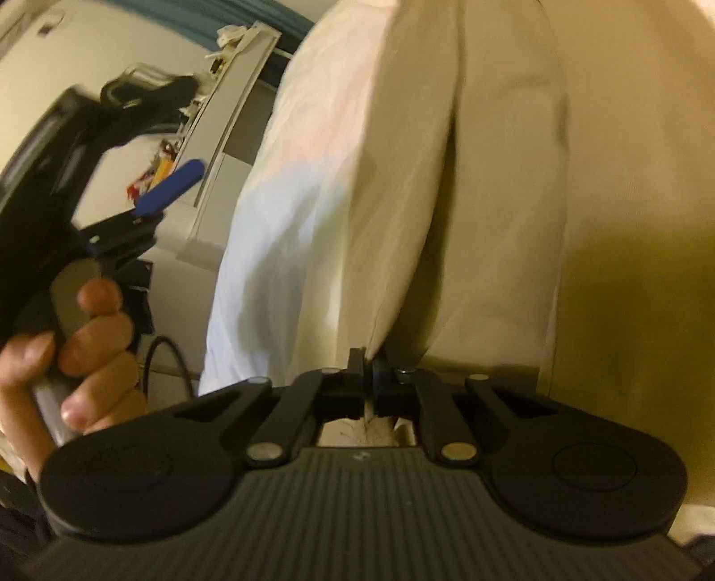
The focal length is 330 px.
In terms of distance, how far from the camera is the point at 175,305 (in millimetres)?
1206

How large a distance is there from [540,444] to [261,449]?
0.055m

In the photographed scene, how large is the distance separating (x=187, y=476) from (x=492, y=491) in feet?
0.180

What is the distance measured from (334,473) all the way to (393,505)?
12 mm

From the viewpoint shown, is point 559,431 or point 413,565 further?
point 559,431

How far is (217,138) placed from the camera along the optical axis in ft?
3.509

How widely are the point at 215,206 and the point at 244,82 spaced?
63.8cm

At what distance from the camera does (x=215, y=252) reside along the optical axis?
106.8cm

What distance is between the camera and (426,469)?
2.08 inches

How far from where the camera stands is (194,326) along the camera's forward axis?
1259mm

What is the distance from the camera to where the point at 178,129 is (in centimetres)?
120.7

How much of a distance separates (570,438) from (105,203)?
154.7 centimetres

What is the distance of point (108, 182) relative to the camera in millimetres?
1059

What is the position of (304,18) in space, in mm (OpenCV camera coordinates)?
(-345, -1509, 1459)

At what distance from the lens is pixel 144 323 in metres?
0.819

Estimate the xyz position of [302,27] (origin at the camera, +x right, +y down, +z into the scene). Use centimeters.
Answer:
(-35.5, -145.9, 149.1)

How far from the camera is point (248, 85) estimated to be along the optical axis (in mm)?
1209

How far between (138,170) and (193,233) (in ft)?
1.808

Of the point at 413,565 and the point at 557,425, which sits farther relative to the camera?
the point at 557,425

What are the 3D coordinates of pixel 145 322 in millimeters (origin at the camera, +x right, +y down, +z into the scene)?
(-642, 125, 821)
